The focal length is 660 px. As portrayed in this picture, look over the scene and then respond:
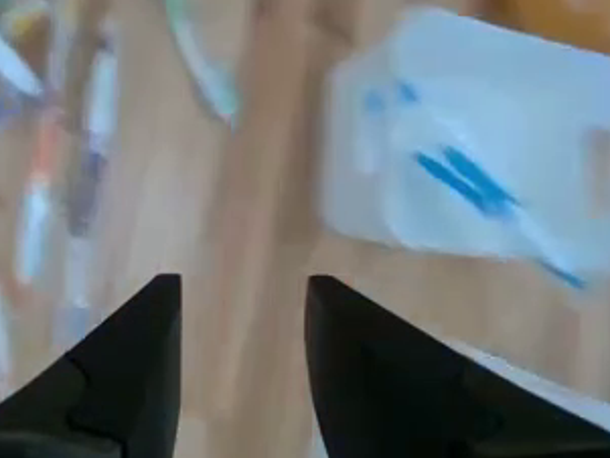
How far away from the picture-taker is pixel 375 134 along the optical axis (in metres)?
0.383

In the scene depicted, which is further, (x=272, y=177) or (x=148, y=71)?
(x=272, y=177)

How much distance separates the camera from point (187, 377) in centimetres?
39.5

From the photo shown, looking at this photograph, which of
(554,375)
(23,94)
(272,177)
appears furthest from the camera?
(554,375)

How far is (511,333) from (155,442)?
1.590ft

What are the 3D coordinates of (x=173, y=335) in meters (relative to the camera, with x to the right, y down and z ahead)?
(-0.017, 0.014, 0.085)

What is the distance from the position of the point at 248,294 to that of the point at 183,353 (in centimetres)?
5.5

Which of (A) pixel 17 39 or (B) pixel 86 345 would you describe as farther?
(A) pixel 17 39

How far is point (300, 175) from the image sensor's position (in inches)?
17.20

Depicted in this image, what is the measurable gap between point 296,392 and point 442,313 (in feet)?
0.416

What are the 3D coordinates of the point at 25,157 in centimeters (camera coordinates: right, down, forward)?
(-15.6, -4.0, 34.5)

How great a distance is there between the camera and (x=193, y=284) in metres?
0.397

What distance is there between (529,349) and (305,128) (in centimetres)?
24.7

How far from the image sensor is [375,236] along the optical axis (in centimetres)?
39.6

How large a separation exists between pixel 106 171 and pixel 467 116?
26.5 centimetres

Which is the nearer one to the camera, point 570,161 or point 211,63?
point 211,63

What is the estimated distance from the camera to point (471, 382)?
0.074m

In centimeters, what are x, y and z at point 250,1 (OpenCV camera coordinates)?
(-3.6, -14.7, 41.8)

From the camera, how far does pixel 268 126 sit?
1.393 feet

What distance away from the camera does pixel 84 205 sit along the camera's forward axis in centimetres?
36.0

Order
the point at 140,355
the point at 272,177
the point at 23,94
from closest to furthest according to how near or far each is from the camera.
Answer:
1. the point at 140,355
2. the point at 23,94
3. the point at 272,177

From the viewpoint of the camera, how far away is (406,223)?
1.559ft

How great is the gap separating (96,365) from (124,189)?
31.7cm
